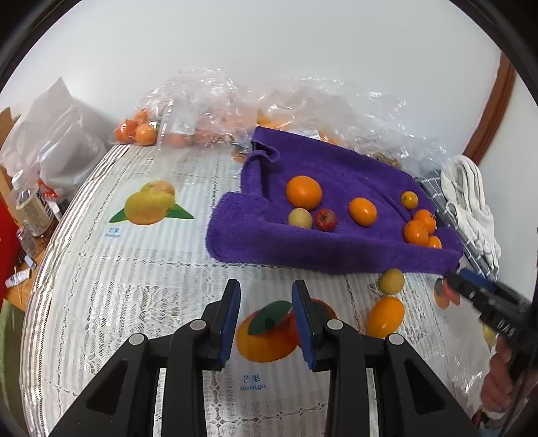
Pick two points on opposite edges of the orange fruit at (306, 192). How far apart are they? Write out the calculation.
Real span ≈ 4.0 cm
Endpoints: (286, 188), (322, 196)
Apparent span = √((322 − 286)² + (196 − 188)²) = 37 px
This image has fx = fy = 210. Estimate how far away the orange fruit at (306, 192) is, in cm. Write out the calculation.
Depth = focal length × real span / apparent span = 210 × 4.0 / 37 = 22.7 cm
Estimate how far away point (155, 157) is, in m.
0.24
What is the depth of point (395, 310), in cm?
14.0
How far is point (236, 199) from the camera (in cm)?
15.7
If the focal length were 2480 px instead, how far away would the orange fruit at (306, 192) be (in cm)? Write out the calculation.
Depth = focal length × real span / apparent span = 2480 × 4.0 / 37 = 268.1 cm
